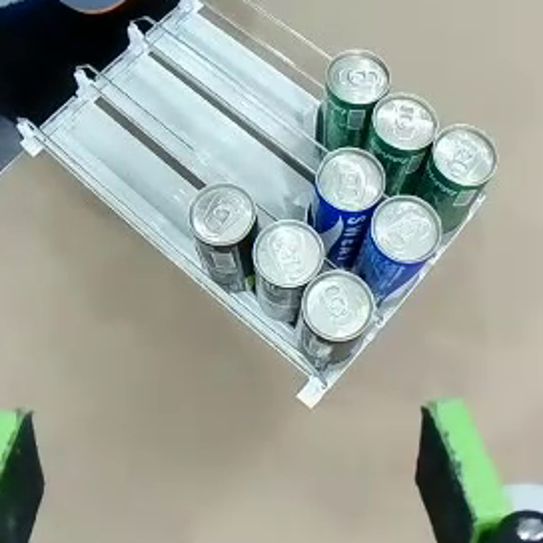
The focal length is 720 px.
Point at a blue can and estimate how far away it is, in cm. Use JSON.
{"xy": [408, 234], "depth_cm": 50.3}
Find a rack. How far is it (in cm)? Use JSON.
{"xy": [208, 100], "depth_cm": 71.1}
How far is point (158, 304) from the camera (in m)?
0.635
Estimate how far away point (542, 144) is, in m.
0.682
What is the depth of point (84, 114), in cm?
71.0
